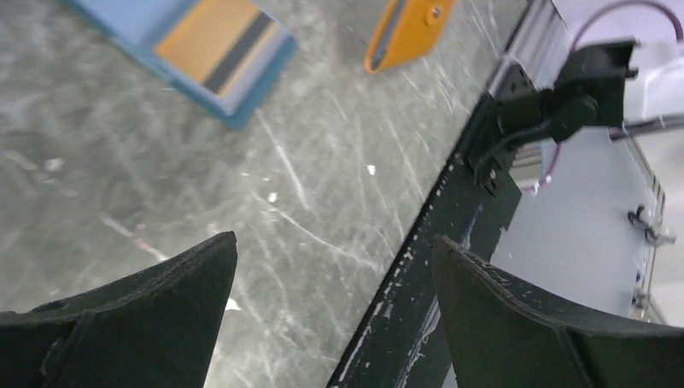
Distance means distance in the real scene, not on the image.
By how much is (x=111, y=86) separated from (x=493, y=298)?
26.6cm

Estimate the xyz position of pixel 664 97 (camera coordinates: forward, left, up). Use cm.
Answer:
(33.1, -29.7, 8.9)

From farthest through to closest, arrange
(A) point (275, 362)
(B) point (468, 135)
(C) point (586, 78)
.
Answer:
(B) point (468, 135)
(C) point (586, 78)
(A) point (275, 362)

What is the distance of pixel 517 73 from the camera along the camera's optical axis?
50.9cm

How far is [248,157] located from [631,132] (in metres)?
0.717

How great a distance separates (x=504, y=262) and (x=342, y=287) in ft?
0.786

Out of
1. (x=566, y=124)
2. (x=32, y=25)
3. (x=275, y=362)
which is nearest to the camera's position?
(x=32, y=25)

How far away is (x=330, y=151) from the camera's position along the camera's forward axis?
336 millimetres

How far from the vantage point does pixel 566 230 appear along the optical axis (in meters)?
0.550

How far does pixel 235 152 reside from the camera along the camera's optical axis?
11.32 inches

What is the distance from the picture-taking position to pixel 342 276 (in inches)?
12.90

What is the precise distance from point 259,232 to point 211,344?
0.550 ft

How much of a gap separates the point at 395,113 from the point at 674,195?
2.891ft

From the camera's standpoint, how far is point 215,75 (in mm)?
269

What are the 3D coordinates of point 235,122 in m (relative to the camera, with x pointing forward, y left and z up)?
(0.285, 0.082, 0.055)

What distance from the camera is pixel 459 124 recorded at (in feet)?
1.445

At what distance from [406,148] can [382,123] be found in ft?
0.122

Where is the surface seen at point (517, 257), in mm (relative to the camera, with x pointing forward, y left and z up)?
(471, -227, -82)

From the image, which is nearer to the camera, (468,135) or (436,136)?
(436,136)

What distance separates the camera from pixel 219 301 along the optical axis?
13.2cm

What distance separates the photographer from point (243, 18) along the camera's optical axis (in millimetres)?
287

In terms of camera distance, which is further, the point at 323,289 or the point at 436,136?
the point at 436,136

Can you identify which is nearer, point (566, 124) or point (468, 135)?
point (566, 124)
